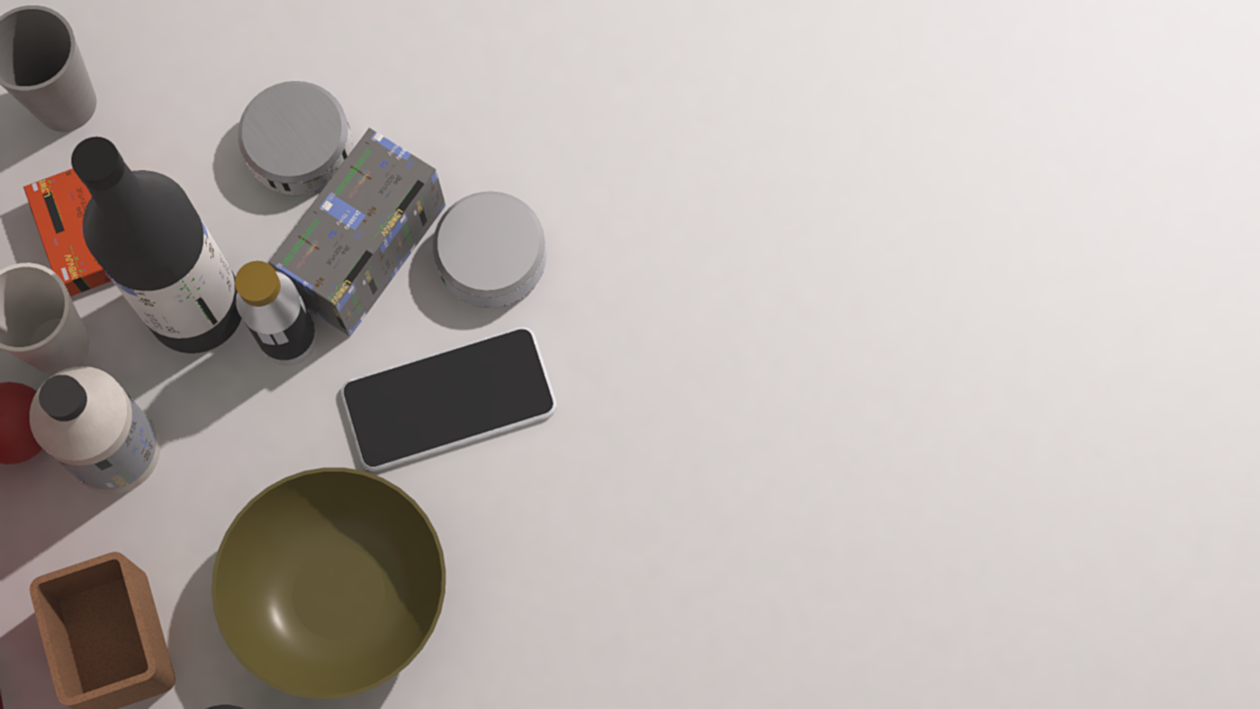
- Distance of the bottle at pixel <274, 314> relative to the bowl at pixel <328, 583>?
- 0.21 m
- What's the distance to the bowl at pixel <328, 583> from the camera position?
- 1.56 m
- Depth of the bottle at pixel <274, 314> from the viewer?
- 1.51 m
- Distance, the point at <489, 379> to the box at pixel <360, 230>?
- 0.15 m
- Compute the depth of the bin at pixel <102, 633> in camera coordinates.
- 1.55 m
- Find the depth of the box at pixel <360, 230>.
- 1.56 m
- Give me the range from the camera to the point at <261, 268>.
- 1.49 m
